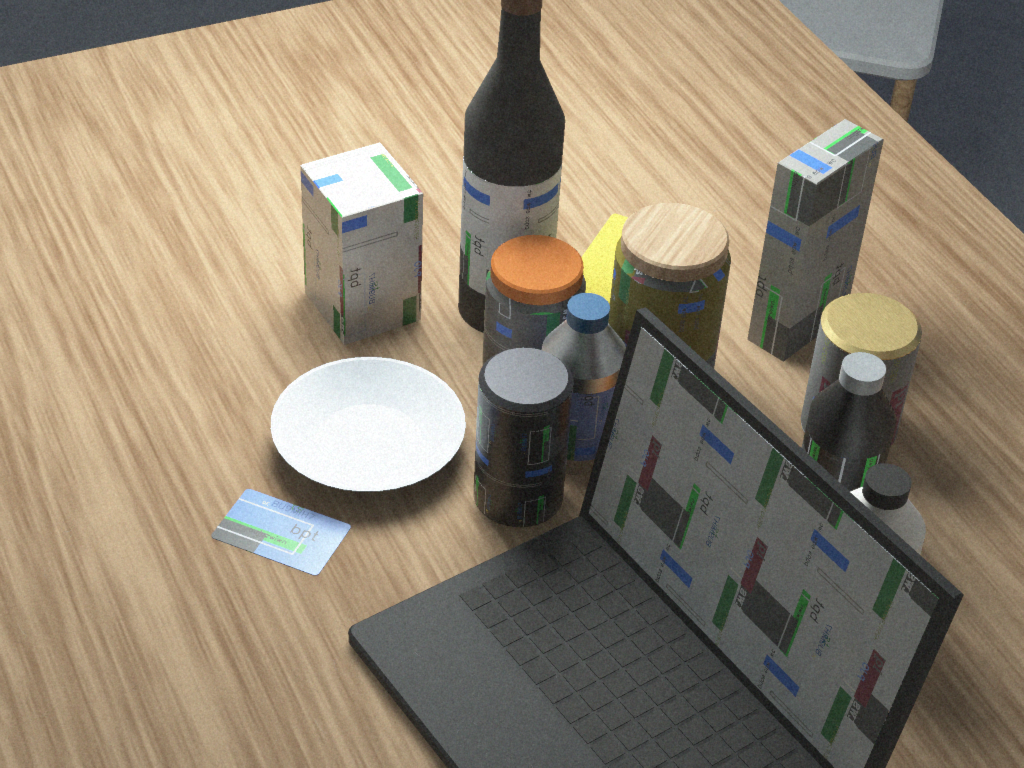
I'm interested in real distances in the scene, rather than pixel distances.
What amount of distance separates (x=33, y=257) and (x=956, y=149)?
7.029 ft

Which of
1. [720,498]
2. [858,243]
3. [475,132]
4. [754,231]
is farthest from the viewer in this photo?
[754,231]

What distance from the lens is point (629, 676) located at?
4.160 ft

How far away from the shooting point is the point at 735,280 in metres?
1.601

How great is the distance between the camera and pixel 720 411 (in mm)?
1222

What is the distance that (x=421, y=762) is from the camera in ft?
4.014

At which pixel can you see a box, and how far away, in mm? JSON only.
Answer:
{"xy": [813, 235], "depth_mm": 1447}

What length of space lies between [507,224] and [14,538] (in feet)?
1.417

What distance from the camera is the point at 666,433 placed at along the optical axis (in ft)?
4.174

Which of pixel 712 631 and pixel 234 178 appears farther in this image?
pixel 234 178

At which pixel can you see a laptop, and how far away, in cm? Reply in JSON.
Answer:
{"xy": [676, 605], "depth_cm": 130.7}

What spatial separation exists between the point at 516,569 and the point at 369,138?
0.545 metres

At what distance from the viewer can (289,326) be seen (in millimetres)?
1531

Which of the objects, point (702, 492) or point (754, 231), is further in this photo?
point (754, 231)

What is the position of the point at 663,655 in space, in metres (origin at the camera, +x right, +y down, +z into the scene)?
(0.102, 0.182, 1.281)

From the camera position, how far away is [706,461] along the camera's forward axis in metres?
1.245

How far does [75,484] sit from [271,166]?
0.413m

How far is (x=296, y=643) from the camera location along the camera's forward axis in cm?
129.1

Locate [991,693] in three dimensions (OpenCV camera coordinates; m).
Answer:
(0.324, 0.209, 1.287)
